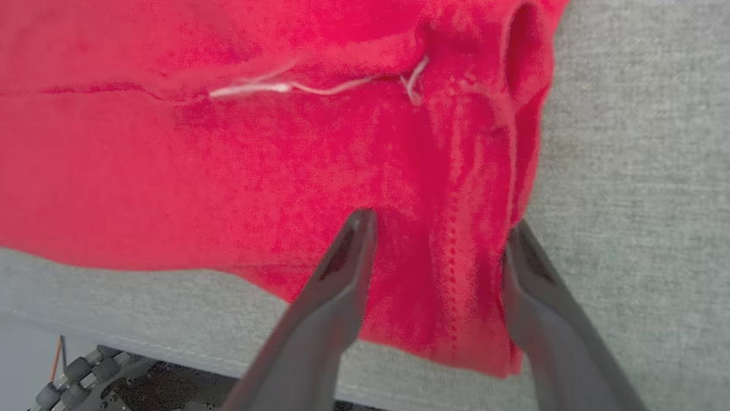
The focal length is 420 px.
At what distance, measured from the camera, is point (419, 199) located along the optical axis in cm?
10.7

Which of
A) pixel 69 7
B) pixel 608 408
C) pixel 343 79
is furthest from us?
pixel 69 7

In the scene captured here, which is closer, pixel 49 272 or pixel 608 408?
pixel 608 408

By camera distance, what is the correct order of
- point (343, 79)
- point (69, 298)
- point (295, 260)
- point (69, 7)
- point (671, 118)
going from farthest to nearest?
point (69, 298) → point (69, 7) → point (295, 260) → point (343, 79) → point (671, 118)

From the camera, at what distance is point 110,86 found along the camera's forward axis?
0.15 meters

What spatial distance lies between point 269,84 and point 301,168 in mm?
25

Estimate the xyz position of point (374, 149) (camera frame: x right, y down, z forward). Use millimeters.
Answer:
(3, -15, 112)

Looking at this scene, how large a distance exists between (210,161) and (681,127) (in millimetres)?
130

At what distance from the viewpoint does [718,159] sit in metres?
0.08

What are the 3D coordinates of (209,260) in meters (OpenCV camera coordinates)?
(-0.050, 0.018, 0.145)

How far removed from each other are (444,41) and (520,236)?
0.05 meters

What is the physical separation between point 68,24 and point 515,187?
0.17m

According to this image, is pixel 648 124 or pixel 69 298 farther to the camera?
pixel 69 298

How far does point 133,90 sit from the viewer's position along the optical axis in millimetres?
147

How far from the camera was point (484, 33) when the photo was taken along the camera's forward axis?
8.9 centimetres

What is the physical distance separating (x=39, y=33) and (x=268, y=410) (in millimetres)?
173

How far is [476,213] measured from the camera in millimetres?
95

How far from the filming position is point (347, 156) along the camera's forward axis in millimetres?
117

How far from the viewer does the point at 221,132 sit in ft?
0.44

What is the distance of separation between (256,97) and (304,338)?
0.250 ft

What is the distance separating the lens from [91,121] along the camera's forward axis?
0.16 meters

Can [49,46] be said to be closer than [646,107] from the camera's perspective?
No

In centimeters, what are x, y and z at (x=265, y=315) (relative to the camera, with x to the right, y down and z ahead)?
(-3.2, 3.6, 14.8)
